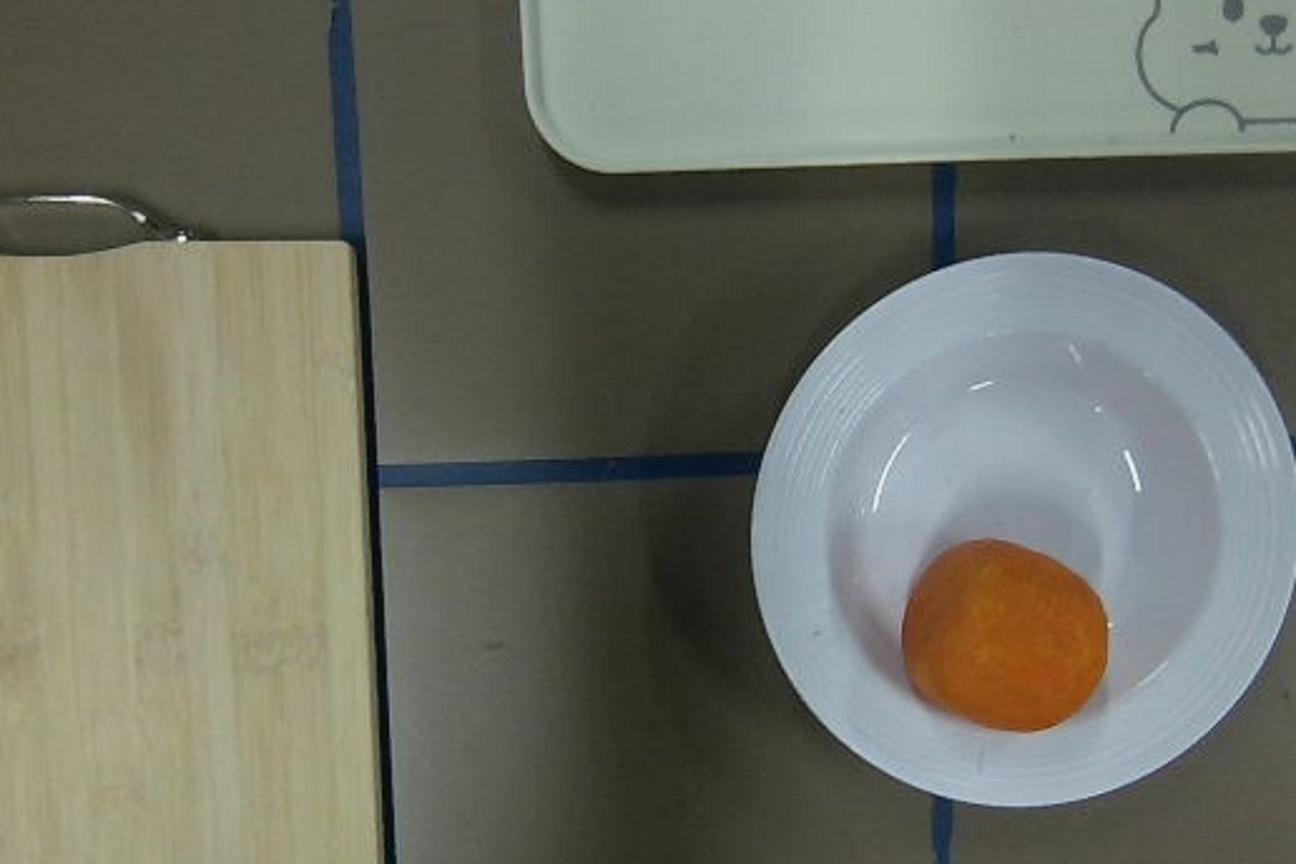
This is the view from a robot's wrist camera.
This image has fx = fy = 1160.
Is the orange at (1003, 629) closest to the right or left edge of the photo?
right
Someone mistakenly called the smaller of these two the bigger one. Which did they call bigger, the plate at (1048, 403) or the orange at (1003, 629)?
the orange
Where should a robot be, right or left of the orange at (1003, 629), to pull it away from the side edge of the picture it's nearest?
left
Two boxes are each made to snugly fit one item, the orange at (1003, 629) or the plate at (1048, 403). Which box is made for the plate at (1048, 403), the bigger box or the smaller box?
the bigger box
